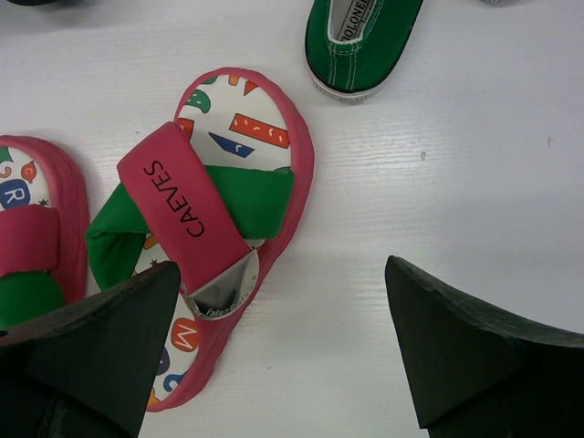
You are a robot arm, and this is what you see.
### Turn this picture upside down. Is the flip-flop at (220, 178) then on the left or right of the green sneaker at (356, 41)?
right

### If sunlight bounced off a mirror at the flip-flop at (220, 178) and landed on the green sneaker at (356, 41), which way in the frame would the reflected light travel, left or right?
right

